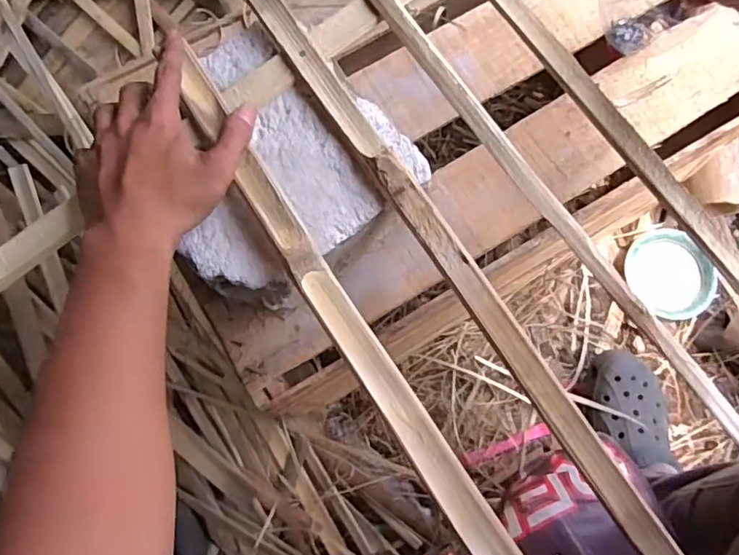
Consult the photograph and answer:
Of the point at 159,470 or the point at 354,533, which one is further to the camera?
the point at 354,533

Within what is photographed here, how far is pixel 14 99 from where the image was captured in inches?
33.71

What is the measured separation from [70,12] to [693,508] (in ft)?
3.374

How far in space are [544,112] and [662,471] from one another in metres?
0.462

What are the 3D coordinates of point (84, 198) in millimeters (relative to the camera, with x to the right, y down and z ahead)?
(-196, -55, 402)

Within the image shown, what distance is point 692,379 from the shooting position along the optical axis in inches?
15.70

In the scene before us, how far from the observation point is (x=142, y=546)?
0.883 ft

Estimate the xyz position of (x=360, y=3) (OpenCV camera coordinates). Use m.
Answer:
(-0.006, -0.222, 0.452)

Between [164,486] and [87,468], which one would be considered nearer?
[87,468]

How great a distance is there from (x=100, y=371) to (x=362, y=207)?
0.212 meters

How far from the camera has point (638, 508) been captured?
1.215ft

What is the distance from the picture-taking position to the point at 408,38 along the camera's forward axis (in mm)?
439

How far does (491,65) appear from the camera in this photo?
54.3cm

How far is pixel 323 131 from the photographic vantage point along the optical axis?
439 mm

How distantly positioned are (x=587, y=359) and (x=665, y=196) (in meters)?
0.441

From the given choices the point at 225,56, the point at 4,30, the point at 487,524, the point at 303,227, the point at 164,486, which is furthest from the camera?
the point at 4,30

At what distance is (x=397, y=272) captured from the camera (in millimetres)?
509

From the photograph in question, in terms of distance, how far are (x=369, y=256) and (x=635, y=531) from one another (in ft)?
0.968

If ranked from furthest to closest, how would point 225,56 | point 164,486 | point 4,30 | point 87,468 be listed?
1. point 4,30
2. point 225,56
3. point 164,486
4. point 87,468

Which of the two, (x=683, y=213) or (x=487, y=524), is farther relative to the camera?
(x=683, y=213)

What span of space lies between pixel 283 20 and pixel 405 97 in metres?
0.145

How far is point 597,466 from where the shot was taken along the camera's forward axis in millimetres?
378

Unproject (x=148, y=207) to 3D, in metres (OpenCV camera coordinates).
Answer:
(-0.142, -0.046, 0.375)
